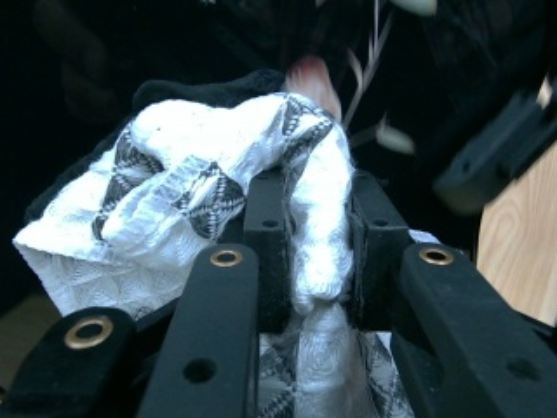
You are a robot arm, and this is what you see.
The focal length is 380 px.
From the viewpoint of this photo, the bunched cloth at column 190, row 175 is 9.1 centimetres away.
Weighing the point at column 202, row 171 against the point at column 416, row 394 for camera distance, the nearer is the point at column 416, row 394.
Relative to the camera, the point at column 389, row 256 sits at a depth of 8.0 centimetres.
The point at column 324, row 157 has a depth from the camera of 9.6 centimetres.
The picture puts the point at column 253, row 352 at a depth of 5.4 centimetres.
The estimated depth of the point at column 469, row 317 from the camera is 5.7 centimetres.
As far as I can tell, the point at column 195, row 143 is 9.4 centimetres from the camera.
